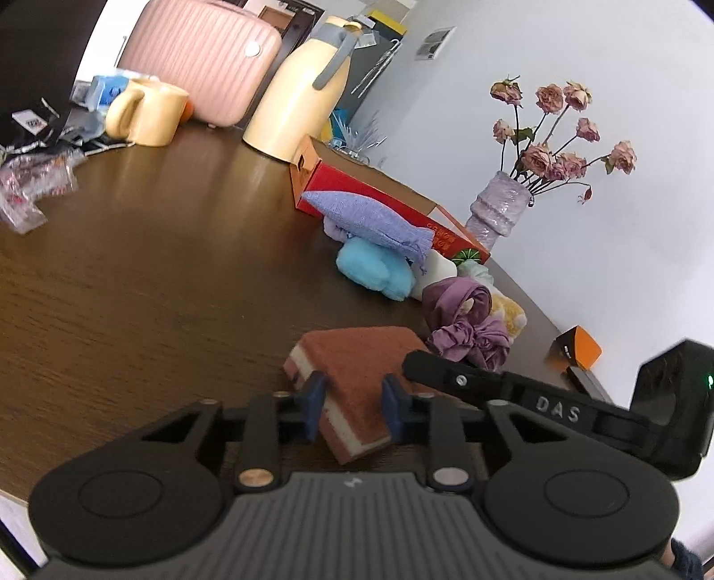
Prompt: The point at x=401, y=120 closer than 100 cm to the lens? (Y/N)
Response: N

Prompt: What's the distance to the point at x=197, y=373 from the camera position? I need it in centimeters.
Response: ~15.5 cm

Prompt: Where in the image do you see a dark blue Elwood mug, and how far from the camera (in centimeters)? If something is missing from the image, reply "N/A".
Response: N/A

